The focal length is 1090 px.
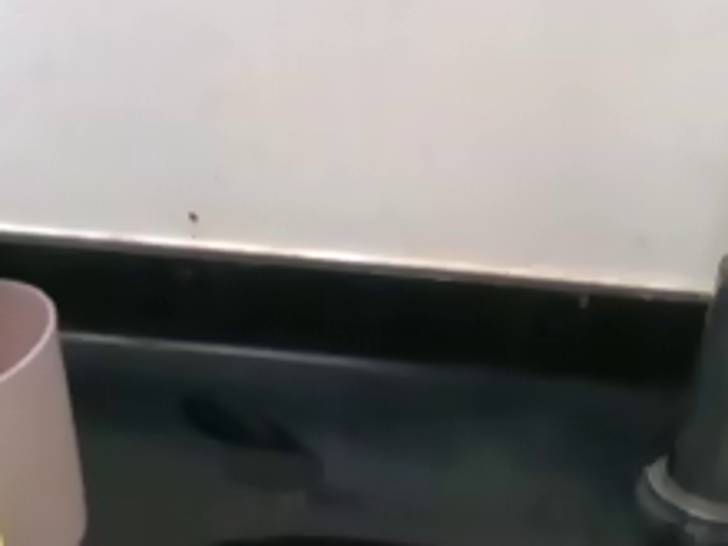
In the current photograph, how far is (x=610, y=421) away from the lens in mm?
483

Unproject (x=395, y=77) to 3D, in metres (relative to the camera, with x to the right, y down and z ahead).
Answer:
(0.012, -0.083, 0.482)

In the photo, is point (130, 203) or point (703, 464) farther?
point (130, 203)

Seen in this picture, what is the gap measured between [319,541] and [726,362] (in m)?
0.156

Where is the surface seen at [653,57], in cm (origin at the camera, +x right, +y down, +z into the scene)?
(11.7, -8.8, 47.8)

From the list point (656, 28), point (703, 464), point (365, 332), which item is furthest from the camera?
point (365, 332)

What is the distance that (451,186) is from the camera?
49.9 cm

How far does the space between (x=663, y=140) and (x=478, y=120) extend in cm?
7.9

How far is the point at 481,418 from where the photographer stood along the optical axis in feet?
1.566

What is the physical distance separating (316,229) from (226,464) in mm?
130

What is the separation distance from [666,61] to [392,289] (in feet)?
0.486

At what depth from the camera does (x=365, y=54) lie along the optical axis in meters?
0.478

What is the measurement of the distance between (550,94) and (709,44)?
6.5 cm

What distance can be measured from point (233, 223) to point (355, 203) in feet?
0.188

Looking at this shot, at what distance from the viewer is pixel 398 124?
0.489m

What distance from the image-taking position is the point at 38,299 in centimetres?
33.2

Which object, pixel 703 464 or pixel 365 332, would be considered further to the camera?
pixel 365 332

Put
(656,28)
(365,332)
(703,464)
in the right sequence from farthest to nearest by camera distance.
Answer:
(365,332) > (656,28) > (703,464)

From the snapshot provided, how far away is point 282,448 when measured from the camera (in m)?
0.440

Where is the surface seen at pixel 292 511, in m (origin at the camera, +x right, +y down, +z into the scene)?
(-0.027, 0.089, 0.402)

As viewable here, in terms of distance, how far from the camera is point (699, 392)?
1.350ft

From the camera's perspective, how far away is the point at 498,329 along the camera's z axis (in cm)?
50.4
